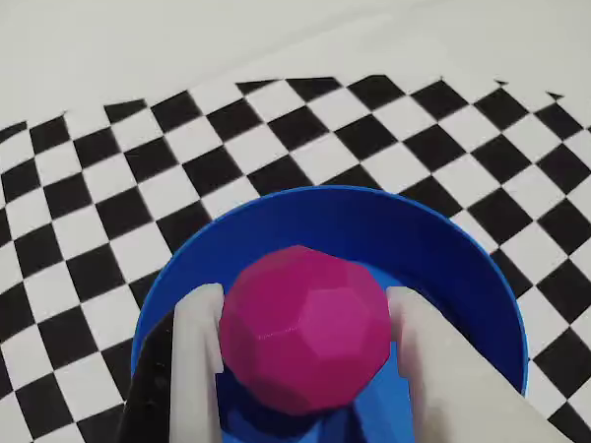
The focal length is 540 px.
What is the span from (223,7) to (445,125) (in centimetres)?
14.4

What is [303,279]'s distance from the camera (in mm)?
105

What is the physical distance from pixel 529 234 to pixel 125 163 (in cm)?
16.4

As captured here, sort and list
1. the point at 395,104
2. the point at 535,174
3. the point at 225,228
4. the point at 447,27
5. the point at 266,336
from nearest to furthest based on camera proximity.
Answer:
the point at 266,336 → the point at 225,228 → the point at 535,174 → the point at 395,104 → the point at 447,27

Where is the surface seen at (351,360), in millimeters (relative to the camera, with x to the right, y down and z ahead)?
(10, 27, 100)

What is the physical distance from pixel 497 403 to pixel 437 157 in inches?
5.83

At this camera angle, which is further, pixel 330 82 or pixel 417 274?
pixel 330 82

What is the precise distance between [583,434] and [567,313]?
0.046 meters

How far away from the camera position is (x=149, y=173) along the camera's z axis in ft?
0.700

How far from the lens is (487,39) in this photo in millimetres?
251

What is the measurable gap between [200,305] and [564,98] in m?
0.199

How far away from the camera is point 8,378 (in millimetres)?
160

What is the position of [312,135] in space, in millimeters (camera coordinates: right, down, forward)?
(7, -35, 220)

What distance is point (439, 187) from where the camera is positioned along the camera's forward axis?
200 mm

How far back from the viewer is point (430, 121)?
220mm

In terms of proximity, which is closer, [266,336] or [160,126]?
[266,336]

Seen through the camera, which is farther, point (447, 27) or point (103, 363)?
point (447, 27)

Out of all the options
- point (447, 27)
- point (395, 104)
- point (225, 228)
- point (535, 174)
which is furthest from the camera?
point (447, 27)

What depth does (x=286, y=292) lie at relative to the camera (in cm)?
10.4

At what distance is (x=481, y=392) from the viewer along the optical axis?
77 millimetres

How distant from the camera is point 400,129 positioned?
21.8cm

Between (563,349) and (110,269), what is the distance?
0.534 ft

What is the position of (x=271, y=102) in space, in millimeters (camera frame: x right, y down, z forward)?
(-11, -52, 233)
